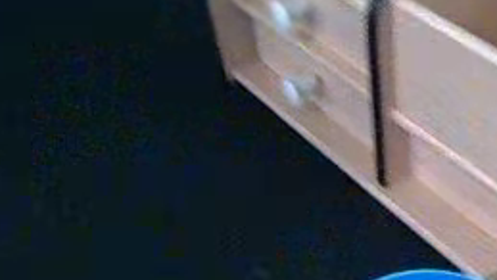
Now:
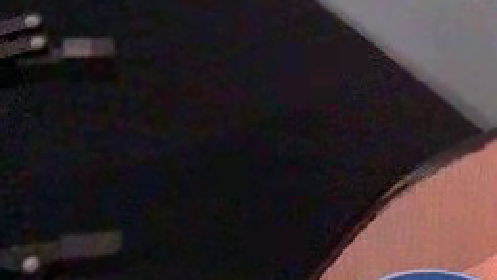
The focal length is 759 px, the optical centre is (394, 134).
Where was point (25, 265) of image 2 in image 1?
out of view
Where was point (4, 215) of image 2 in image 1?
out of view
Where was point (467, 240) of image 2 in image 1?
out of view
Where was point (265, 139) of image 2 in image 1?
out of view
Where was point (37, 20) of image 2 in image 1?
out of view
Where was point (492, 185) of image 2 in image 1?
out of view
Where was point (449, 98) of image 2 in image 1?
out of view
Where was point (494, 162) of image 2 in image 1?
out of view
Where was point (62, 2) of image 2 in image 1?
out of view
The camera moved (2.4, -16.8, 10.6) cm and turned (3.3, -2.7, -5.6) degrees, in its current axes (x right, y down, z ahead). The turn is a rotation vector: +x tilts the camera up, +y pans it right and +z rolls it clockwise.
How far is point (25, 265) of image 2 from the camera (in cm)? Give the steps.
Same point in image 1: out of view, so can't triangulate
Estimated depth ≈ 22.7 cm
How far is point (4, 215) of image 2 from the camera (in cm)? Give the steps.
Same point in image 1: out of view, so can't triangulate
Estimated depth ≈ 40.2 cm
